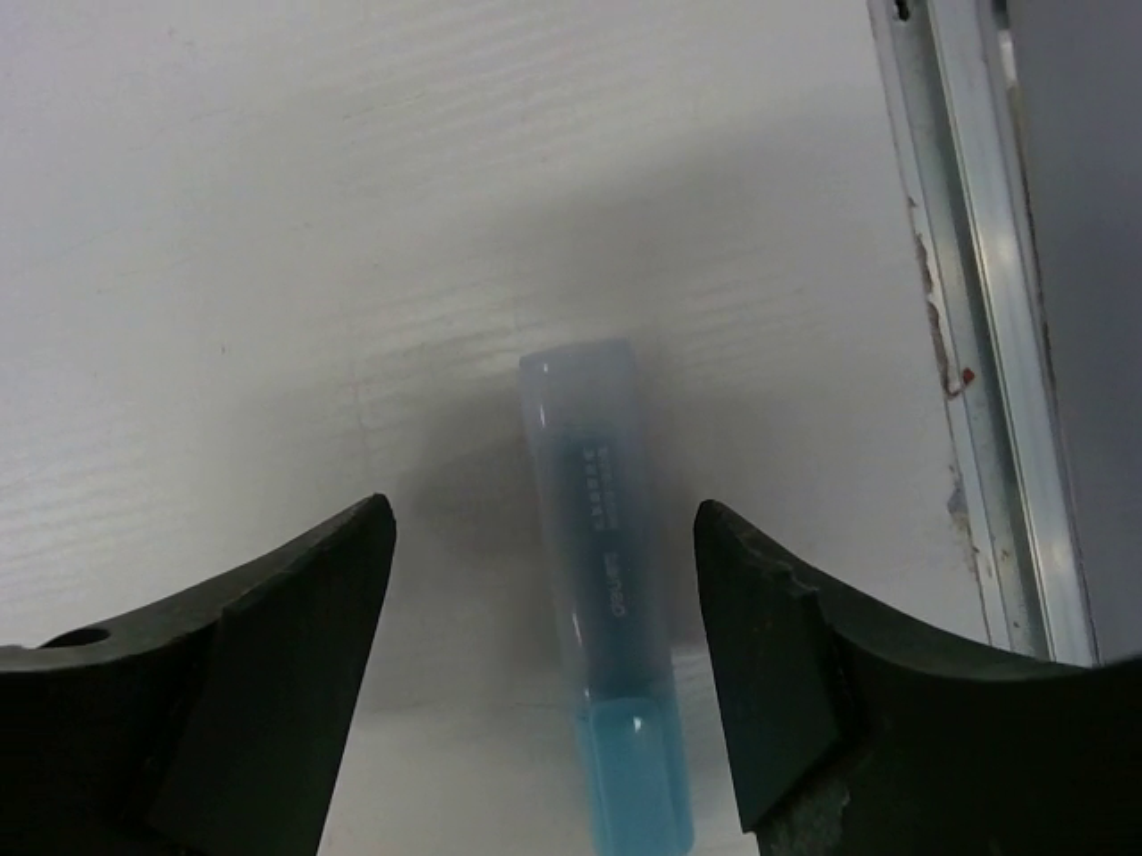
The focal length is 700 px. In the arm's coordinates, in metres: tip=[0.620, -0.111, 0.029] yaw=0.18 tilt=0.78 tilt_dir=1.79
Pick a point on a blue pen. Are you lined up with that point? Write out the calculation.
Blue pen: at (595, 519)
Spot straight below the gripper: (541, 516)
Offset right in the picture: about 0.011 m
Offset up in the picture: about 0.000 m
Picture right, in the arm's axes = (cos(yaw), sin(yaw)) = (cos(0.18), sin(0.18)) = (0.984, 0.179)
Picture up, in the arm's axes = (-sin(yaw), cos(yaw)) = (-0.179, 0.984)
Move = offset right * picture right + offset up * picture up = 0.011 * (0.984, 0.179) + 0.000 * (-0.179, 0.984) = (0.011, 0.002) m
Target = tip + move = (0.620, -0.111) + (0.011, 0.002) = (0.631, -0.109) m
Length of the move = sqrt(0.011^2 + 0.002^2) = 0.011 m
Lined up (within 0.02 m)? 0.011 < 0.02, so yes
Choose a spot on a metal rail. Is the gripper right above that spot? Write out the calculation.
Metal rail: at (973, 268)
Spot straight below the gripper: (541, 516)
Offset right in the picture: about 0.093 m
Offset up in the picture: about 0.053 m
Picture right, in the arm's axes = (cos(yaw), sin(yaw)) = (cos(0.18), sin(0.18)) = (0.984, 0.179)
Picture up, in the arm's axes = (-sin(yaw), cos(yaw)) = (-0.179, 0.984)
Move = offset right * picture right + offset up * picture up = 0.093 * (0.984, 0.179) + 0.053 * (-0.179, 0.984) = (0.082, 0.069) m
Target = tip + move = (0.620, -0.111) + (0.082, 0.069) = (0.702, -0.042) m
Length of the move = sqrt(0.082^2 + 0.069^2) = 0.107 m
Lined up (within 0.02 m)? 0.107 >= 0.02, so no
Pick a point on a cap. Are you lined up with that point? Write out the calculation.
Cap: at (637, 785)
Spot straight below the gripper: (541, 516)
Offset right in the picture: about 0.020 m
Offset up in the picture: about -0.061 m
Picture right, in the arm's axes = (cos(yaw), sin(yaw)) = (cos(0.18), sin(0.18)) = (0.984, 0.179)
Picture up, in the arm's axes = (-sin(yaw), cos(yaw)) = (-0.179, 0.984)
Move = offset right * picture right + offset up * picture up = 0.020 * (0.984, 0.179) + (-0.061) * (-0.179, 0.984) = (0.031, -0.056) m
Target = tip + move = (0.620, -0.111) + (0.031, -0.056) = (0.651, -0.167) m
Length of the move = sqrt(0.031^2 + (-0.056)^2) = 0.064 m
Lined up (within 0.02 m)? 0.064 >= 0.02, so no
